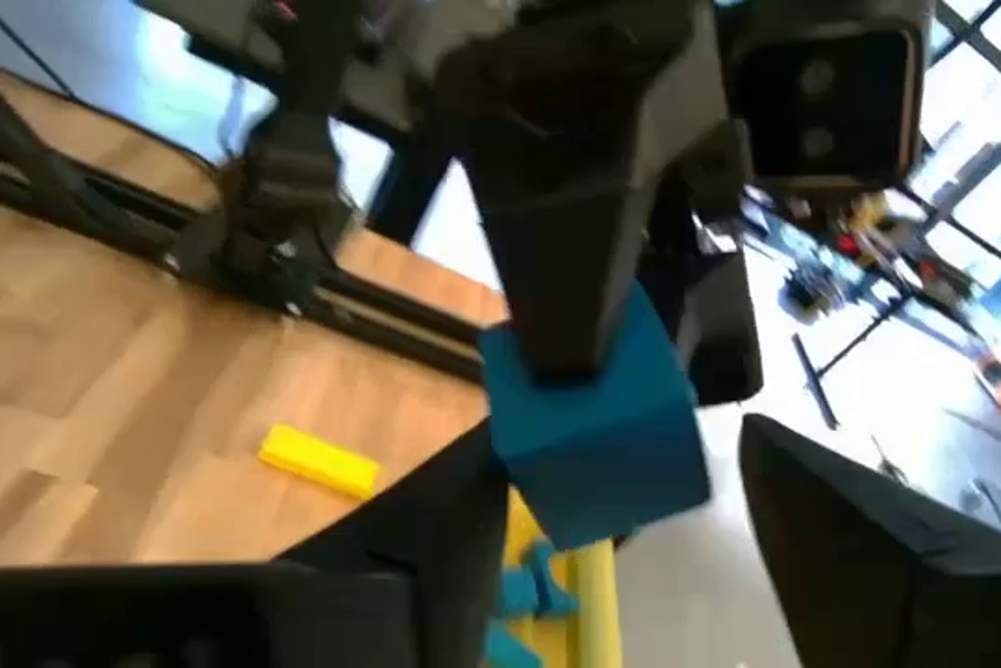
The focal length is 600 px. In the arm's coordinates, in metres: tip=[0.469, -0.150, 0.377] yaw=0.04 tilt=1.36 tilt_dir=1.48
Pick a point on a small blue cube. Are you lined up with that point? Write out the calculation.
Small blue cube: at (595, 444)
Spot straight below the gripper: below the image
Error right in the image ≈ -0.013 m
Error up in the image ≈ -0.014 m, ignoring height (the point only appears above the landing spot because of the viewpoint)
Image right, in the arm's axes = (cos(yaw), sin(yaw)) = (cos(0.04), sin(0.04)) = (0.999, 0.040)
Image up, in the arm's axes = (-sin(yaw), cos(yaw)) = (-0.040, 0.999)
Move = error right × image right + error up × image up = -0.013 × (0.999, 0.040) + (-0.014) × (-0.040, 0.999) = (-0.012, -0.015) m
Target = tip + move = (0.469, -0.150) + (-0.012, -0.015) = (0.457, -0.165) m
Distance to move = √((-0.012)² + (-0.015)²) = 0.019 m
Lined up (within 0.02 m)? 0.019 < 0.02, so yes
